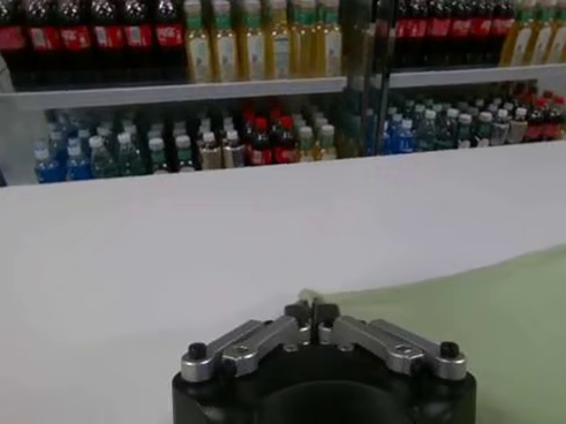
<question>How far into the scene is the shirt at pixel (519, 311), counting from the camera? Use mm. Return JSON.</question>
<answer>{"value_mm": 238}</answer>
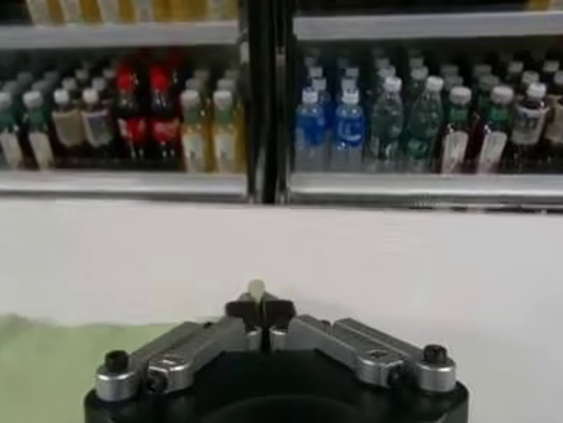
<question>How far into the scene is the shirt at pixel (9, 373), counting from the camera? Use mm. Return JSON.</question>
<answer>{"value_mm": 201}</answer>
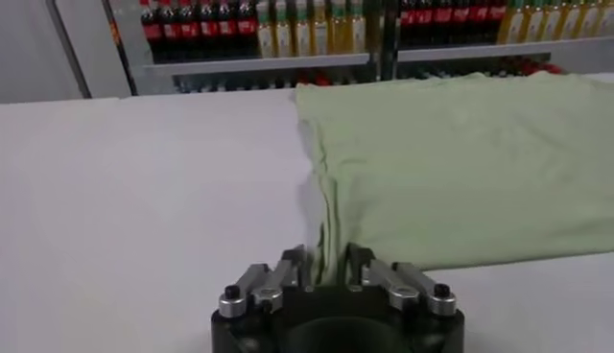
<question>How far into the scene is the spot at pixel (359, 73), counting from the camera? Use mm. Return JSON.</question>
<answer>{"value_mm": 1444}</answer>
